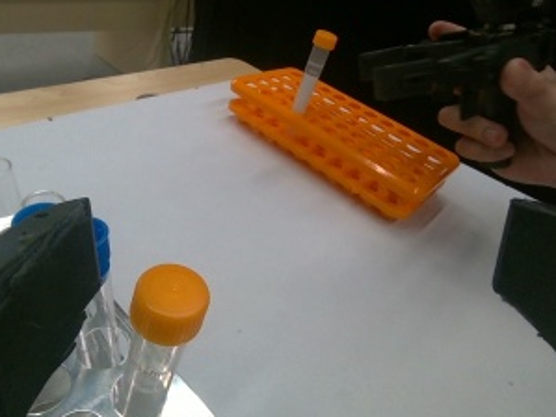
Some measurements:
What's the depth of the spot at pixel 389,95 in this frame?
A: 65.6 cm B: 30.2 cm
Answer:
B
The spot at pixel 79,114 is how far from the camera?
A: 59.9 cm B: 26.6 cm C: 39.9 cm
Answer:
C
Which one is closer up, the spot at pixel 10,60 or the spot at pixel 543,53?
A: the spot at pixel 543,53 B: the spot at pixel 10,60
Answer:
A
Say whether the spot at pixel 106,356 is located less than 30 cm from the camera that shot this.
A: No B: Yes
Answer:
B
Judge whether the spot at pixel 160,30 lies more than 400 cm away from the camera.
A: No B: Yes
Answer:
A
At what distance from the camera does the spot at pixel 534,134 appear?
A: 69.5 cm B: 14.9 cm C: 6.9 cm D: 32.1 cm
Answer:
D
